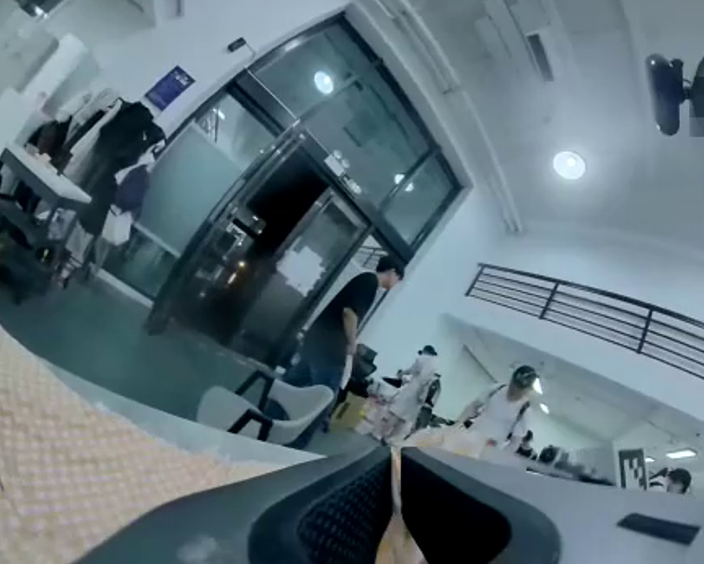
Q: From this vantage point, how far off is the point at <460, 131>? Roughly is fine.
A: roughly 356 centimetres
Q: How far are the point at <444, 111> and the point at <584, 220> from each other? Roughly is fine.
A: roughly 293 centimetres
Q: Any idea how far the point at <418, 297> is from the point at <541, 361>? Roughly is fine.
A: roughly 225 centimetres
Q: What's the distance to the point at <584, 220> from the camera position? Roughly is fine.
A: roughly 311 centimetres
Q: The point at <367, 212> from the point at <460, 131>, distance? Roughly is fine.
A: roughly 212 centimetres
Q: What distance is the point at <541, 361> from the camera at? Roughly is fine.
A: roughly 297 centimetres
Q: Checking: how far is the point at <367, 212> from my camera right now? Roughly is fine.
A: roughly 347 centimetres
Q: Estimate how far from the lens the point at <418, 297> is. Roughly is fine.
A: roughly 382 centimetres
